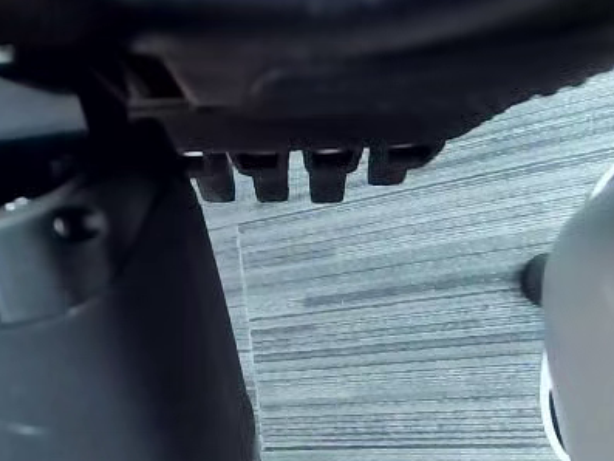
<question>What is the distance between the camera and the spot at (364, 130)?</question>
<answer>7.5 centimetres</answer>
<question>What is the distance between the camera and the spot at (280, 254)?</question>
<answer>63.2 centimetres</answer>
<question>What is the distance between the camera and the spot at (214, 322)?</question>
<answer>6.6 centimetres</answer>
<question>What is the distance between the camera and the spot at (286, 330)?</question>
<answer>61.8 centimetres</answer>
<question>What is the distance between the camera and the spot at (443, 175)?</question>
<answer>59.2 centimetres</answer>
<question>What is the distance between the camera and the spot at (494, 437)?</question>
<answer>54.2 centimetres</answer>
